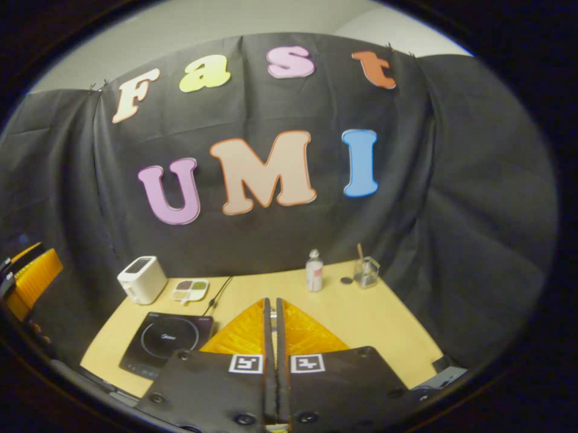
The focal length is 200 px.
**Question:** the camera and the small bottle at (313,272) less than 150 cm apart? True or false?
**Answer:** True.

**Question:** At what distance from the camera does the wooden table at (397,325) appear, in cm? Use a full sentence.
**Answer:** The distance from the camera to the wooden table at (397,325) is 44.5 cm.

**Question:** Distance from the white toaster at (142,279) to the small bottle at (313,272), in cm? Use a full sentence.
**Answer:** A straight line from the small bottle at (313,272) to the white toaster at (142,279) would be 65.4 cm long.

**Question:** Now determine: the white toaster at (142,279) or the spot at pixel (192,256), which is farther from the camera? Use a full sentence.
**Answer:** Of the pair the white toaster at (142,279) and the spot at pixel (192,256), the one farther out is the spot at pixel (192,256).

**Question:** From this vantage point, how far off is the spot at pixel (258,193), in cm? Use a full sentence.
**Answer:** The depth of the spot at pixel (258,193) is 71.1 cm.

